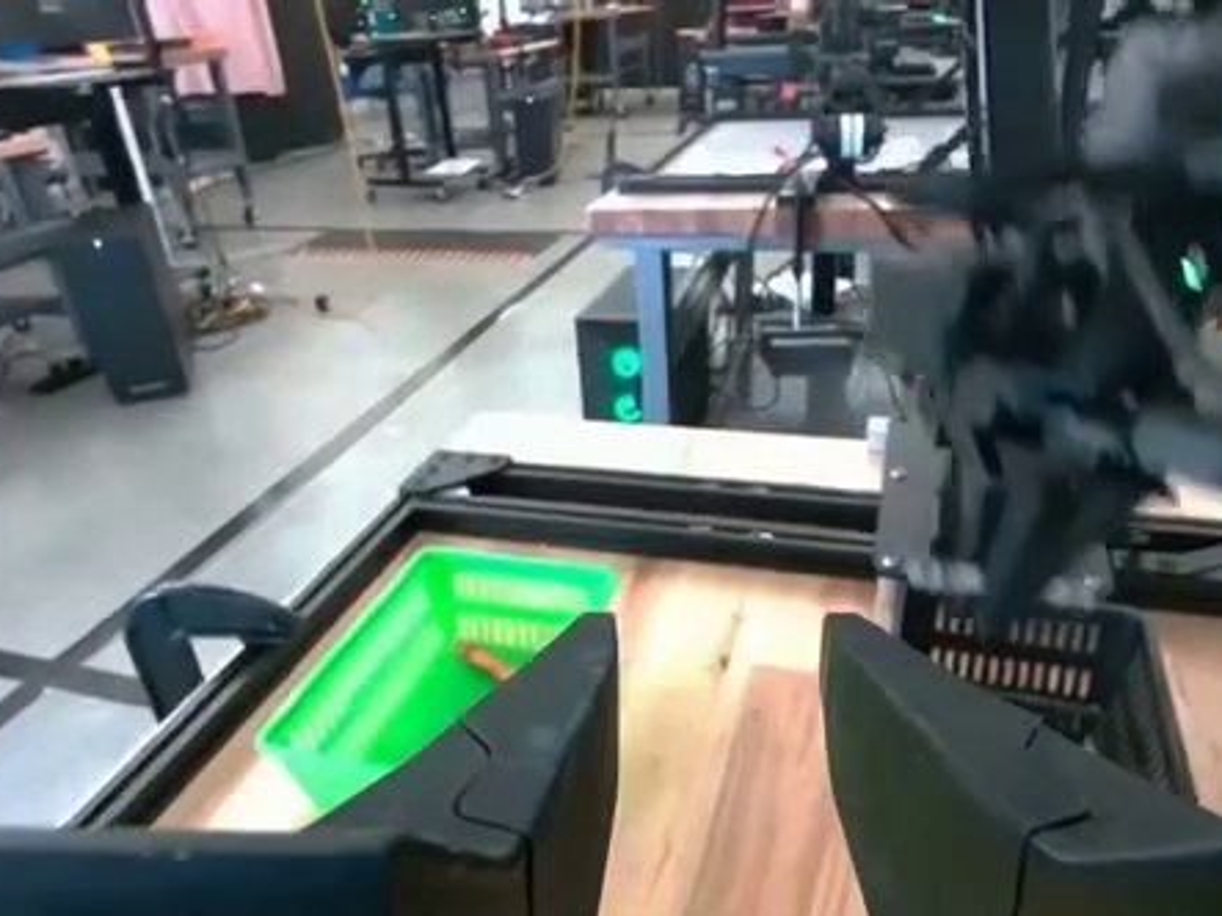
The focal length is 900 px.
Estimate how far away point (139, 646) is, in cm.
48.6
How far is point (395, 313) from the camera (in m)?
3.815
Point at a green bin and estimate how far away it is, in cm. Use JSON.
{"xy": [387, 691], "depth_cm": 43.9}
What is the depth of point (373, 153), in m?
5.599
